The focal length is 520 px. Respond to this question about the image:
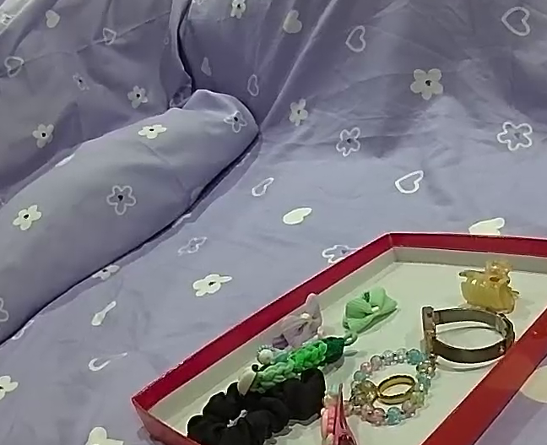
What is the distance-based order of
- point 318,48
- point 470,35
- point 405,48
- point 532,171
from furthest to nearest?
point 318,48
point 405,48
point 470,35
point 532,171

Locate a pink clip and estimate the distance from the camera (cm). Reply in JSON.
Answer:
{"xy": [338, 436], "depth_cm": 23.8}

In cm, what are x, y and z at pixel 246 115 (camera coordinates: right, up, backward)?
(-5.2, 19.0, -90.9)

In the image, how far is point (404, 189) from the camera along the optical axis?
601 millimetres

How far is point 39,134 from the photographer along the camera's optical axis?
2.769ft

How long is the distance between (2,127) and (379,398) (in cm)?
79.3

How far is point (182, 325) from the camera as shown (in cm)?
48.1

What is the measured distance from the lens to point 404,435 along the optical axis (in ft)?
0.799

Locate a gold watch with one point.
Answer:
(467,338)

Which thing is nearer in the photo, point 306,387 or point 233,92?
point 306,387

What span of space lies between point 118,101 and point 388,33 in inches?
22.00

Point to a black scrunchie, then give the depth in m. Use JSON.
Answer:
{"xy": [252, 416], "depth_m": 0.276}

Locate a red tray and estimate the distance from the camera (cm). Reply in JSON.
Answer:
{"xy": [454, 439], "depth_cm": 20.4}

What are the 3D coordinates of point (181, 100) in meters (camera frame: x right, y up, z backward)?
(-0.193, 0.252, -1.032)

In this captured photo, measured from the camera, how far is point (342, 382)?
31.4cm

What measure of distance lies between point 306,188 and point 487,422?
51.1cm

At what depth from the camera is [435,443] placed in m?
0.196

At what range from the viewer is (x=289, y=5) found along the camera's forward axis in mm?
794

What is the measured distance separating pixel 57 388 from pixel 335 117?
1.716ft

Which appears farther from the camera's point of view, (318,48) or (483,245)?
(318,48)

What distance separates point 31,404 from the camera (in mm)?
432
